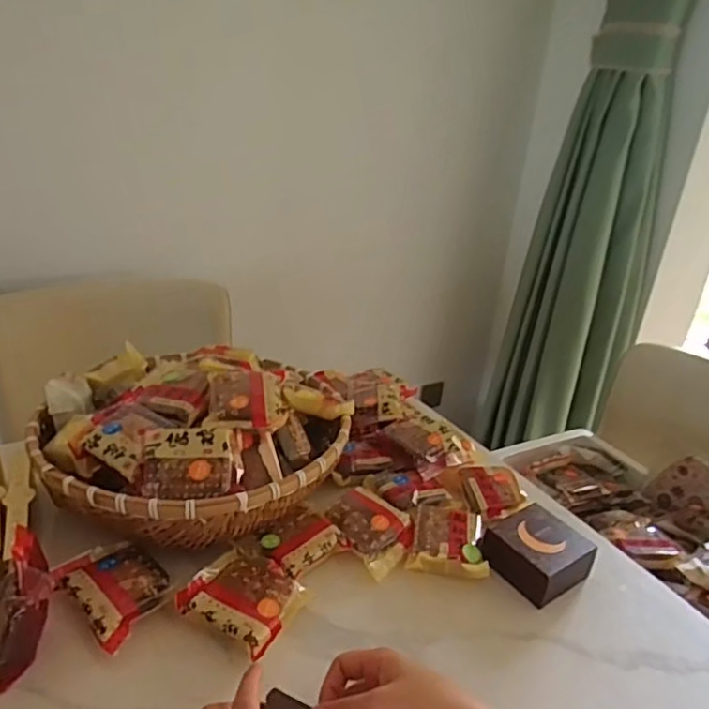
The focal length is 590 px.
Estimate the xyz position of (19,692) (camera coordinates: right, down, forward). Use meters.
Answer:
(-0.276, 0.279, 0.485)

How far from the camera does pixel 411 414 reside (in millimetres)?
819

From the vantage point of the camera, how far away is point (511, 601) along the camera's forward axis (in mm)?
606

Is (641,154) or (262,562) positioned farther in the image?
(641,154)

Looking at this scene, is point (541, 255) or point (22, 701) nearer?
point (22, 701)

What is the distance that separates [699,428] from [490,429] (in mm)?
700

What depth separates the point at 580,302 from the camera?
4.608ft

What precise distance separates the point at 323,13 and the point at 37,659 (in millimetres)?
1784

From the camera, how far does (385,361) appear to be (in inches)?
80.04

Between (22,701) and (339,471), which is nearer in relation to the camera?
(22,701)

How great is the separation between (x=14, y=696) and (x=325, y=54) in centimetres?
179.5

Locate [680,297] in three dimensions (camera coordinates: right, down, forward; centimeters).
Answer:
(80.9, -14.1, 146.0)

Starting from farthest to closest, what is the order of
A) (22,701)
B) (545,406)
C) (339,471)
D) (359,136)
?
(359,136) > (545,406) > (339,471) > (22,701)

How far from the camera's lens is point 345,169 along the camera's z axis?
1927mm

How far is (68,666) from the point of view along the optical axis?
506 mm

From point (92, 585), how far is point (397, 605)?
0.29 meters

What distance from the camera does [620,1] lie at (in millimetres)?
1273

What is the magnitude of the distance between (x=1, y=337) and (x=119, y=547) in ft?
1.73

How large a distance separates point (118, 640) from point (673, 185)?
1385 mm

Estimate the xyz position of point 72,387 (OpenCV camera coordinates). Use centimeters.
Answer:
(-33.5, 4.0, 70.0)

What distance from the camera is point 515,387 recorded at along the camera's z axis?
5.149ft

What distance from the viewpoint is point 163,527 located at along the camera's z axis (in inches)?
22.13

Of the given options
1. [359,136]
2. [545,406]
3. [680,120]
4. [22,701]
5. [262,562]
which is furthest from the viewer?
[359,136]
